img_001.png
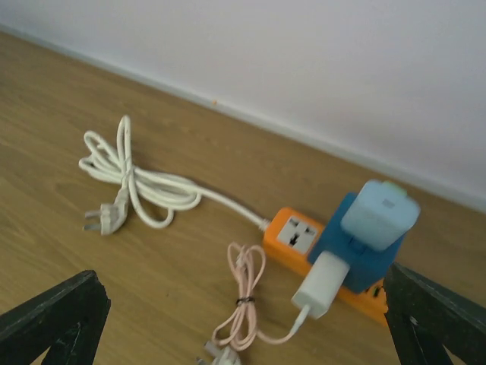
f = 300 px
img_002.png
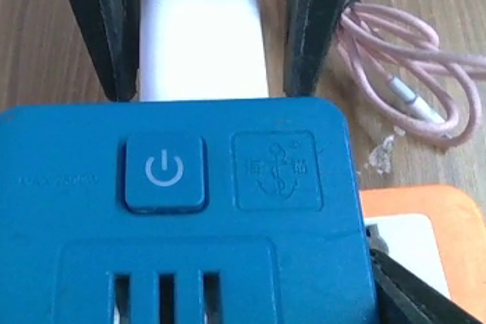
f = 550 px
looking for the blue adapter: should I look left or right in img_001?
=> right
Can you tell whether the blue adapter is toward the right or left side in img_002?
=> left
